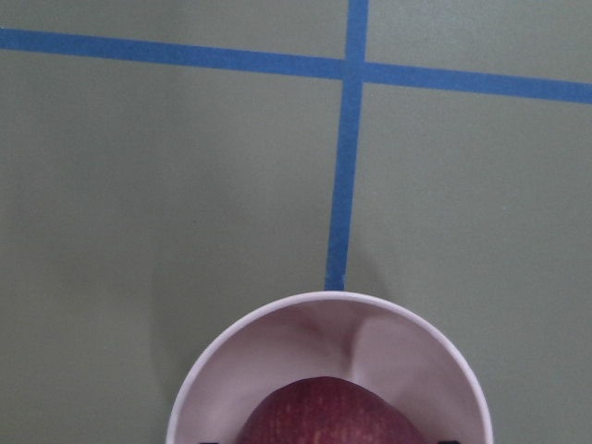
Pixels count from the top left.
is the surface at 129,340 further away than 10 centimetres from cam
Yes.
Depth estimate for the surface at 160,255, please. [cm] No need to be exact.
21 centimetres.
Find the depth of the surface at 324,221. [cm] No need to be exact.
21 centimetres.
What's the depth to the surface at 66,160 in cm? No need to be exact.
21 centimetres.
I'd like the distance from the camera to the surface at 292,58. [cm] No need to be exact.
21 centimetres.
